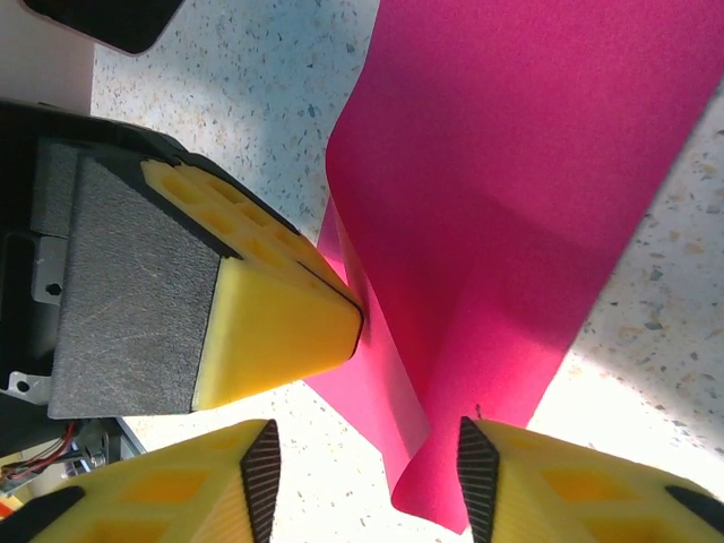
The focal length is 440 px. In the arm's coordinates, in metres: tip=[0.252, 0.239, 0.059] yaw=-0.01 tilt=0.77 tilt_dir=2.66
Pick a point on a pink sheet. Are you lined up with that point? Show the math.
Pink sheet: pixel (509, 136)
Spot straight below the gripper: (482, 373)
Gap right in the image ≈ 0.006 m
Gap up in the image ≈ 0.067 m
Image right, in the arm's axes = (cos(yaw), sin(yaw)) = (cos(-0.01), sin(-0.01)) = (1.000, -0.010)
Image up, in the arm's axes = (-sin(yaw), cos(yaw)) = (0.010, 1.000)
Move = gap right · image right + gap up · image up = 0.006 · (1.000, -0.010) + 0.067 · (0.010, 1.000) = (0.007, 0.067) m
Target = tip + move = (0.252, 0.239) + (0.007, 0.067) = (0.259, 0.306) m
Length of the move = √(0.007² + 0.067²) = 0.067 m
Lined up (within 0.02 m)? 0.067 ≥ 0.02, so no
